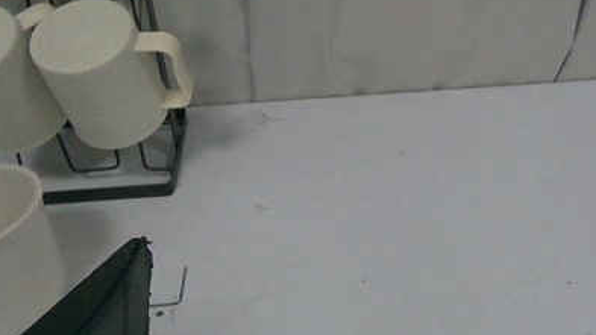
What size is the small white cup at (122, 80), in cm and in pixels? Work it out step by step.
Actual span ≈ 11.7 cm
Edge pixels: (76, 2), (153, 131)
Apparent span = √((153 − 76)² + (131 − 2)²) = 150 px
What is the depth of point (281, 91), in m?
0.65
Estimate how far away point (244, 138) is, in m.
0.60
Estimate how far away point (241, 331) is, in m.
0.40
